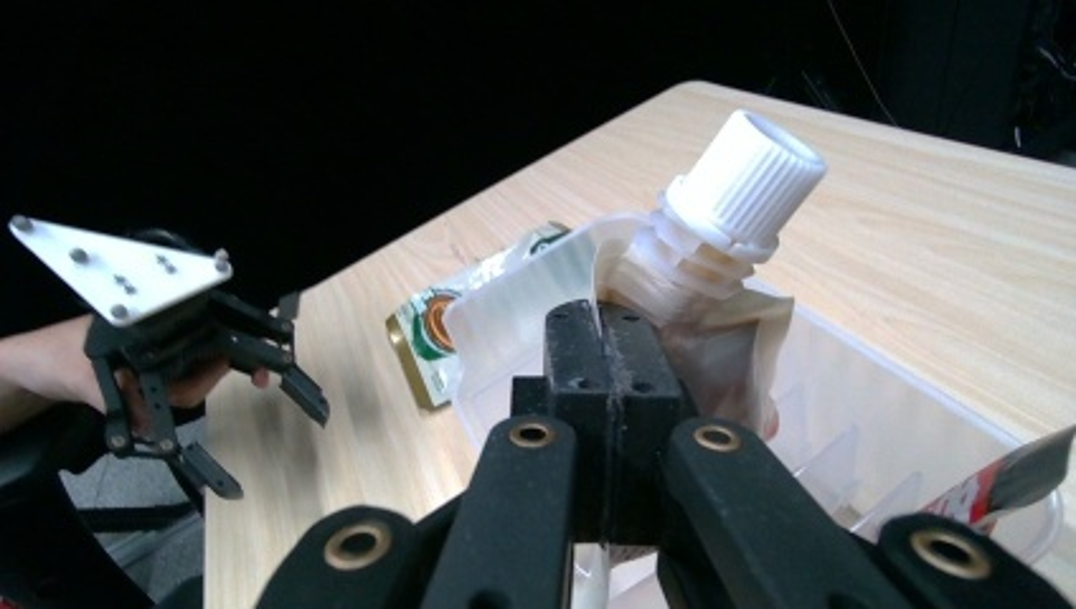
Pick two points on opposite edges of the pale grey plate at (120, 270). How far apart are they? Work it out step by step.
Physical span ≈ 4.2 cm
Opposite edges: (106, 318), (122, 239)
Span in the image = √((122 - 106)² + (318 - 239)²) = 81 px
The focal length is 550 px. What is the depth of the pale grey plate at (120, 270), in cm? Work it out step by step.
Depth = focal length × physical span / span in the image = 550 × 4.2 / 81 = 28.5 cm
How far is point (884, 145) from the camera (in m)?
0.438
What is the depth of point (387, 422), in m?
0.383
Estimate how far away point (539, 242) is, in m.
0.464
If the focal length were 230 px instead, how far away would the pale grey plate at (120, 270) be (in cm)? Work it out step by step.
Depth = focal length × physical span / span in the image = 230 × 4.2 / 81 = 11.9 cm
